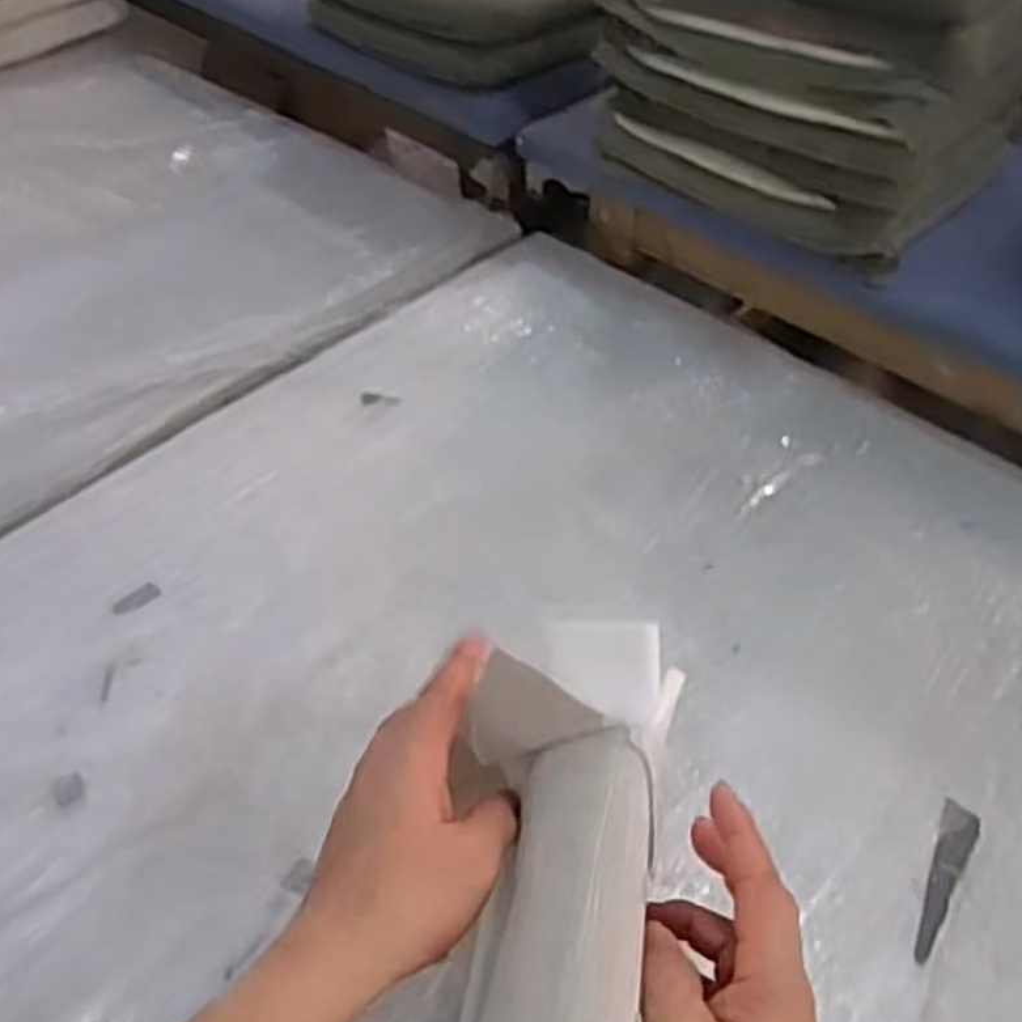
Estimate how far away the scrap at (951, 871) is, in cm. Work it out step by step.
Opposite edges: (957, 801), (921, 965)
Physical size ≈ 14.7 cm
Size in the image = √((957 - 921)² + (965 - 801)²) = 168 px
Focal length ≈ 1030 px
Depth = focal length · physical size / size in the image = 1030 · 14.7 / 168 = 90.1 cm
